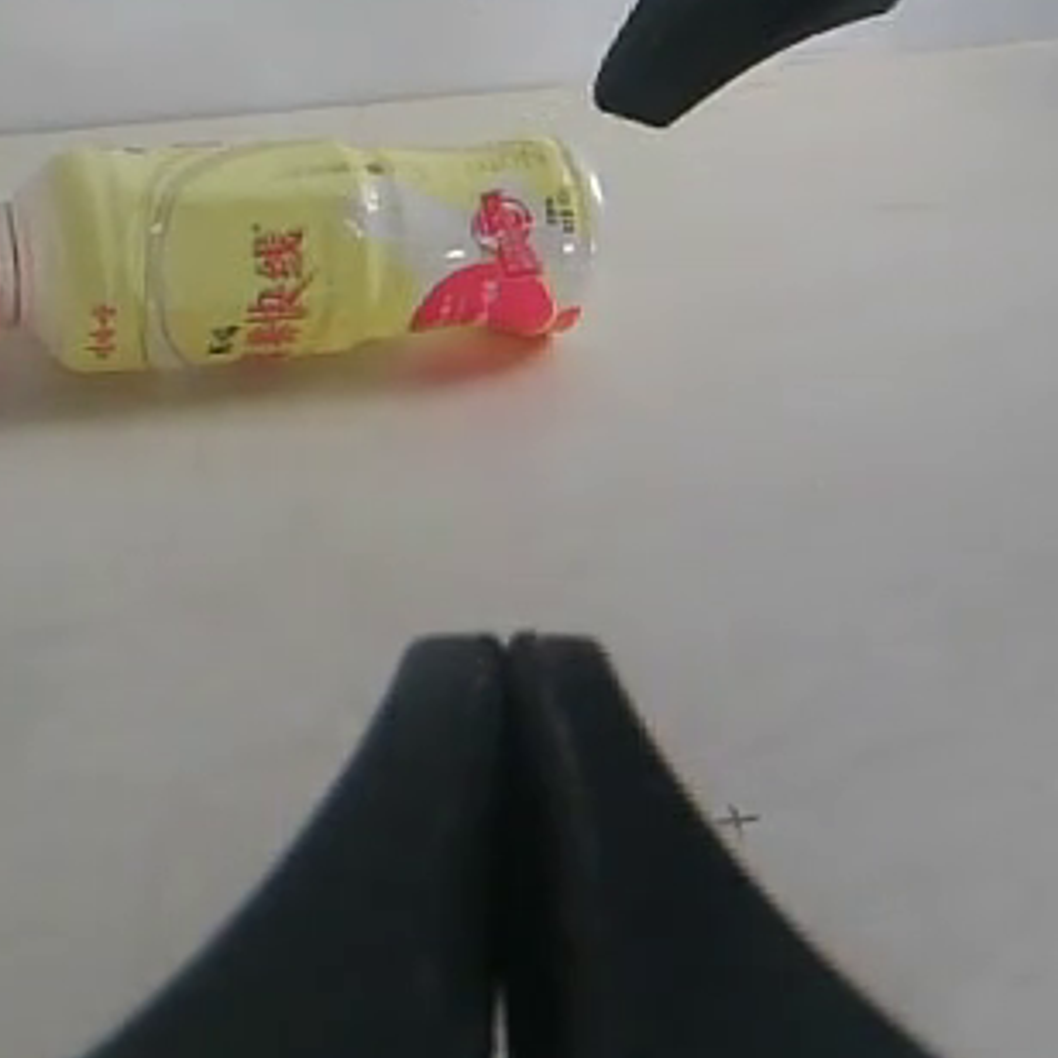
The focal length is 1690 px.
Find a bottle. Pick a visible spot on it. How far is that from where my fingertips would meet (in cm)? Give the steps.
Where the fingertips would meet: at (526, 762), depth: about 12.0 cm
Bottle: at (145, 259), depth: about 46.3 cm
Forward = object depth - fingertip depth = 46.3 - 12.0 = 34.3 cm
Right of the fingertips: about -9.9 cm
Down from the fingertips: about -4.6 cm
Straight-line distance = sqrt(forward^2 + right^2 + down^2) = sqrt(34.3^2 + (-9.9)^2 + (-4.6)^2) = 36.0 cm
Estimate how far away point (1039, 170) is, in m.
0.716
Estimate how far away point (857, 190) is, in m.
0.675
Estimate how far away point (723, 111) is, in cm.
73.1
